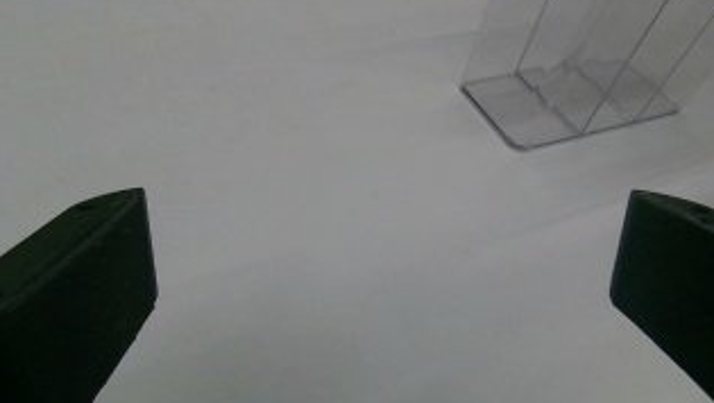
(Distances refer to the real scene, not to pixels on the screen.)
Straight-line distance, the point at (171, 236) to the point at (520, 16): 18.8 centimetres.
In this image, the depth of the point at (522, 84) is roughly 25.5 centimetres.
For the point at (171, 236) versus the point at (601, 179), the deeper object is the point at (601, 179).
